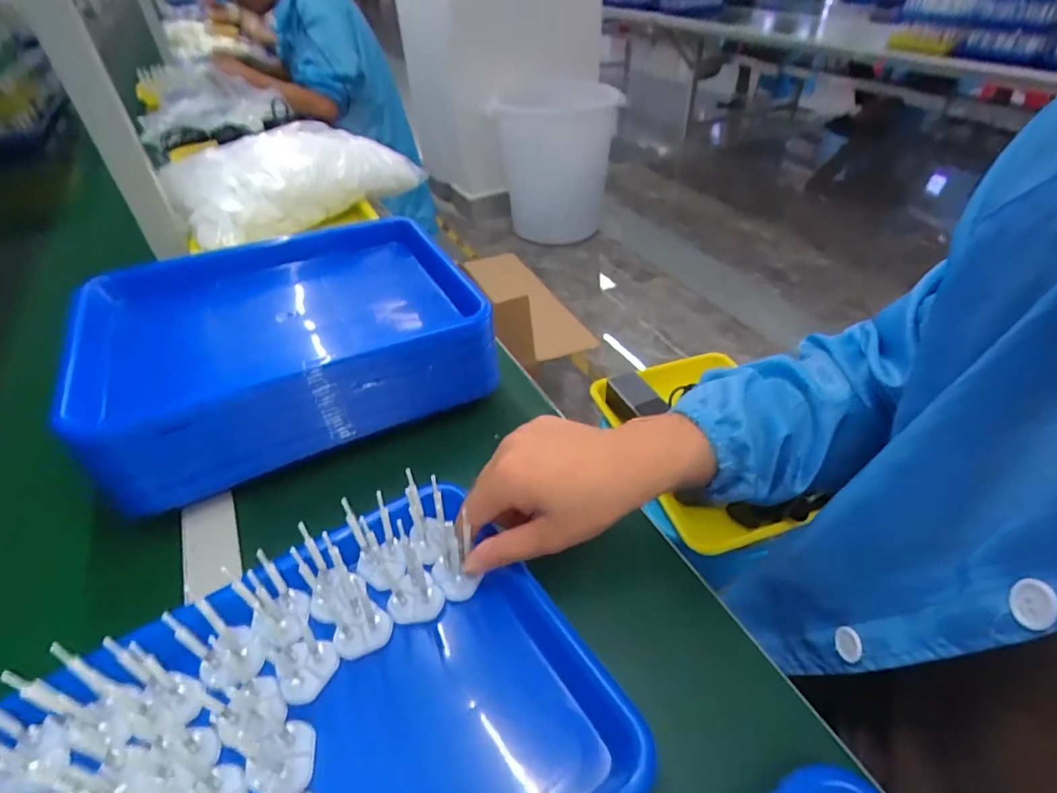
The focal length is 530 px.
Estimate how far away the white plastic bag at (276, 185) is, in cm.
75.7
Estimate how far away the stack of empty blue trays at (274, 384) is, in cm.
51.9
